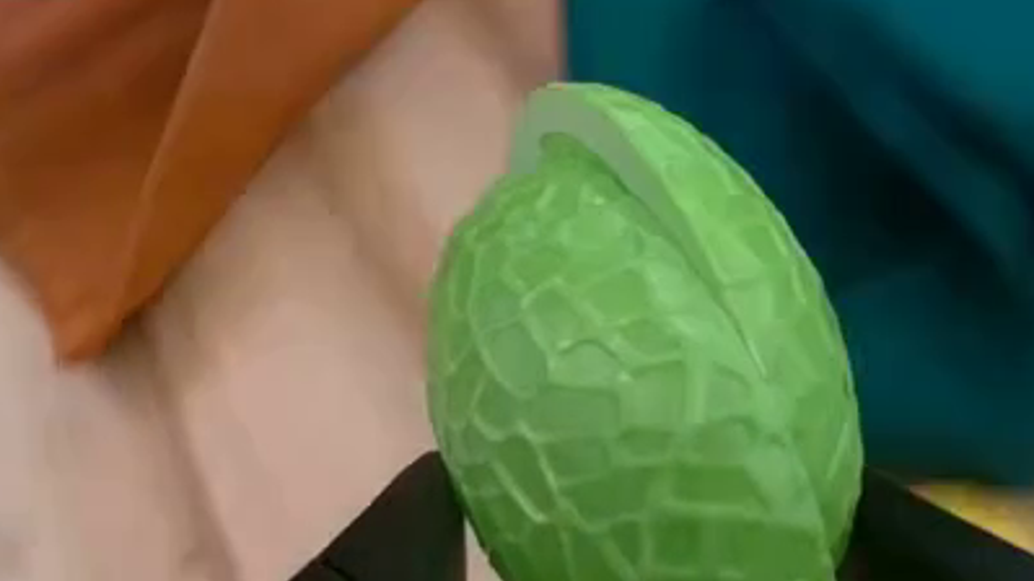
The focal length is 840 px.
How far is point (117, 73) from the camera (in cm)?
27.1
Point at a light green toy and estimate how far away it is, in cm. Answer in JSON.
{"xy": [643, 390], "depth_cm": 8.1}
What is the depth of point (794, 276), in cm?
9.0
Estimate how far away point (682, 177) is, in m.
0.09
